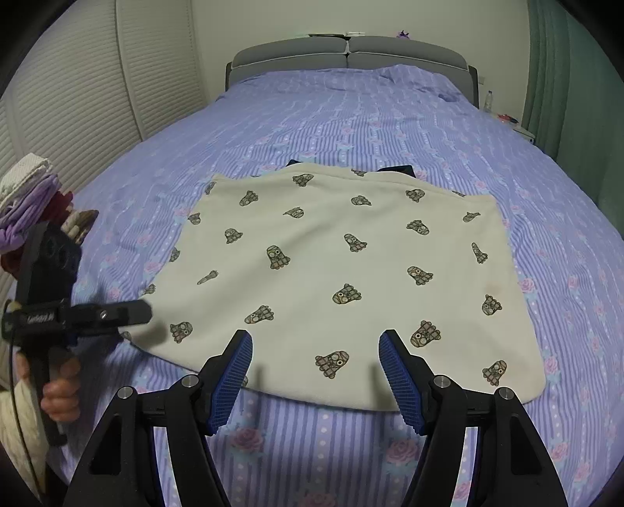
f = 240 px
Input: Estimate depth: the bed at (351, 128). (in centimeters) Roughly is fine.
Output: 41cm
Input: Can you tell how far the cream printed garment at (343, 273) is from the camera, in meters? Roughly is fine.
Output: 0.20m
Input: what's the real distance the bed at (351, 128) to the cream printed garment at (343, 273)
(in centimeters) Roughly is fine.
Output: 35cm
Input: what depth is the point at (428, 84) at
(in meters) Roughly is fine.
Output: 0.82m
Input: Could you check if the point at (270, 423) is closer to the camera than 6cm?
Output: no
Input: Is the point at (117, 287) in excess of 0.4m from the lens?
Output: no
